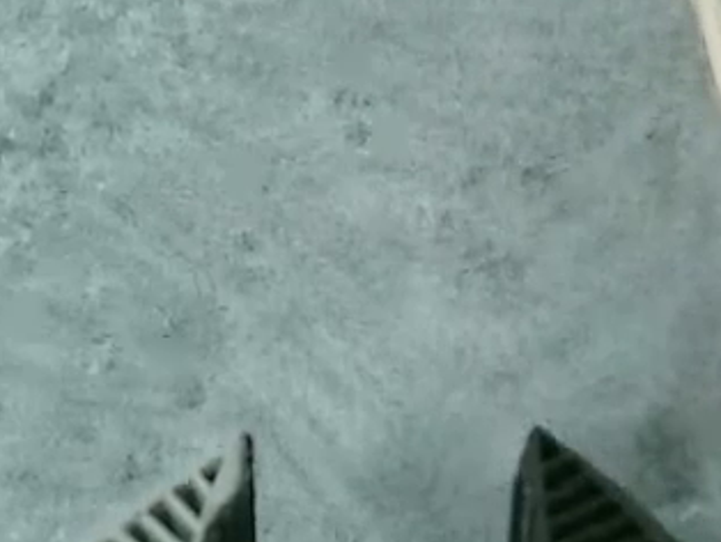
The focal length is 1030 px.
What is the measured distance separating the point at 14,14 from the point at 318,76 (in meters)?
0.074

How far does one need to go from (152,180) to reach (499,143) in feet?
0.249

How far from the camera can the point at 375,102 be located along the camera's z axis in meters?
0.233

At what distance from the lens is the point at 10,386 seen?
20.8 centimetres

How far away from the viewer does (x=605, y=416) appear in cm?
20.1

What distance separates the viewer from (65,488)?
0.198 meters

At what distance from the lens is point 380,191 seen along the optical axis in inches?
8.78

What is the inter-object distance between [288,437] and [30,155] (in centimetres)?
8.7

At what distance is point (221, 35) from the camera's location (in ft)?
0.792

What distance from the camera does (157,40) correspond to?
9.51 inches

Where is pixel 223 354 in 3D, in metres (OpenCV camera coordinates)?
(-0.028, 0.017, 0.209)

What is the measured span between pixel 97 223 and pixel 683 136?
0.128 m

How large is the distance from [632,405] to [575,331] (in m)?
0.018

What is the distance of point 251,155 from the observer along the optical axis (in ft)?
0.749

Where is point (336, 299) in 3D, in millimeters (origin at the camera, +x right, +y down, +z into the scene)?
(-5, 6, 213)

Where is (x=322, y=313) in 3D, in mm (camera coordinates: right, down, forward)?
(-8, 9, 212)

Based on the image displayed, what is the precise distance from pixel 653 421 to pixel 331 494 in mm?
64

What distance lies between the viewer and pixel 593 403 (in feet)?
0.663
